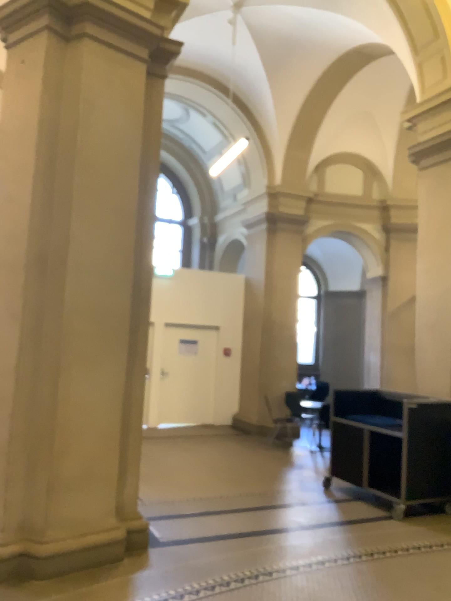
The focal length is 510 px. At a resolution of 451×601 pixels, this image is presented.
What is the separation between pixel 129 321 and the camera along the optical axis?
4.01 m

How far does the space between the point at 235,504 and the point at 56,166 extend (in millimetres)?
3514

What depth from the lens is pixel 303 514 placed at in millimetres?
4871

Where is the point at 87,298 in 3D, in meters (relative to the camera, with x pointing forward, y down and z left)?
(3.83, 0.03, 1.04)

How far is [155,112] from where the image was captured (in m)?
4.37

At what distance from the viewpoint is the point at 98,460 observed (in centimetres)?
384

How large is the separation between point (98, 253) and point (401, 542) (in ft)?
11.6

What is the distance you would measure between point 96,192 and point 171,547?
284cm

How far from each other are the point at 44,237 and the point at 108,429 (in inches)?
60.7

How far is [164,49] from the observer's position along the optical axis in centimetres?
436

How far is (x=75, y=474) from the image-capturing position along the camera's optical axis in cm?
370

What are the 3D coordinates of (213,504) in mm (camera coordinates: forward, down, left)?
(4918, 2046, 105)

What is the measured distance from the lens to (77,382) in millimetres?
3762

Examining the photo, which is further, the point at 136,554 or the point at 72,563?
the point at 136,554

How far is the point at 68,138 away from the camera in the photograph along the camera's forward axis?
12.4ft

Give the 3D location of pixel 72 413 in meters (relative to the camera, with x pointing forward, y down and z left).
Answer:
(3.72, 0.88, 1.11)

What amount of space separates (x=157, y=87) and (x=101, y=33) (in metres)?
0.66

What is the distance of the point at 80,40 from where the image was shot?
3.88m

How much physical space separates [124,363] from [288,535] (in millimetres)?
2067
